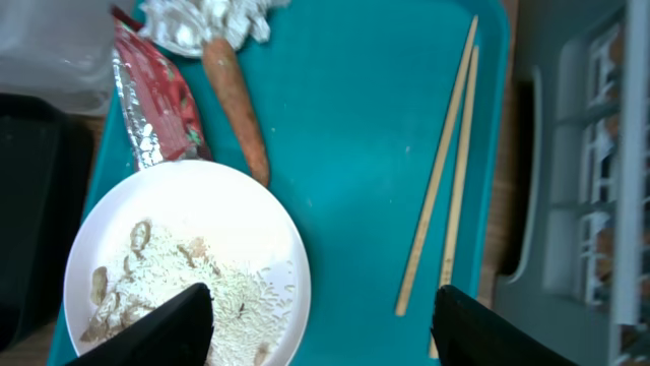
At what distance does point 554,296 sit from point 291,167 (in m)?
0.191

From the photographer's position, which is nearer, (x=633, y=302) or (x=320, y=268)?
(x=633, y=302)

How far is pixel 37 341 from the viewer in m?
0.262

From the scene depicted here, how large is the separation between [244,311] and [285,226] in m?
0.074

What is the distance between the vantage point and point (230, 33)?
25.6 cm

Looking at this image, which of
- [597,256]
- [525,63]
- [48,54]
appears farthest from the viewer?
[525,63]

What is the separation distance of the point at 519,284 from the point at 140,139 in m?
0.296

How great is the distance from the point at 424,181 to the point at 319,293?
118 mm

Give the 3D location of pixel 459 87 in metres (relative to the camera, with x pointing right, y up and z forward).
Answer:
(0.108, 0.074, 0.258)

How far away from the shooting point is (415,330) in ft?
0.806

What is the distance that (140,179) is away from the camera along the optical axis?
0.251 metres

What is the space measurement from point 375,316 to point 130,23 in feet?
0.928

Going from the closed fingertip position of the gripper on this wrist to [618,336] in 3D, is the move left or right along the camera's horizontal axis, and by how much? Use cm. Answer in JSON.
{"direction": "right", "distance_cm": 13.4}

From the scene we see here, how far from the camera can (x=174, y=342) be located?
0.236 ft

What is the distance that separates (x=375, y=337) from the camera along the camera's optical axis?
24.7 cm

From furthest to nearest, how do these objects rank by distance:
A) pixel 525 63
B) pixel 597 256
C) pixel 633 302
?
1. pixel 525 63
2. pixel 597 256
3. pixel 633 302

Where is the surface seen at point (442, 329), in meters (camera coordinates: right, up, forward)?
(0.033, -0.040, 0.089)

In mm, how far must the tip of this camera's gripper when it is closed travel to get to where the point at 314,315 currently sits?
170

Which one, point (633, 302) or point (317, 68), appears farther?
point (317, 68)

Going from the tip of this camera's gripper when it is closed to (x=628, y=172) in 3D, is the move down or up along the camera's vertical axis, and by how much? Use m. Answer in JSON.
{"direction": "up", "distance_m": 0.039}

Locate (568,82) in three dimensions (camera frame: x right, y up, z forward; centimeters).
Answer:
(15.4, 6.2, 20.4)

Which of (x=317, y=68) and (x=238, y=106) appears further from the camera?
(x=317, y=68)

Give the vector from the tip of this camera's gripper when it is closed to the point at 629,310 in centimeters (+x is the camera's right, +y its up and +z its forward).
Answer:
(13.8, -2.3, 5.2)

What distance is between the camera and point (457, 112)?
0.262 metres

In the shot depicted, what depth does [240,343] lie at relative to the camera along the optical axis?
0.810ft

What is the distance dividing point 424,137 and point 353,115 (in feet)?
0.191

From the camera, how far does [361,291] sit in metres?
0.251
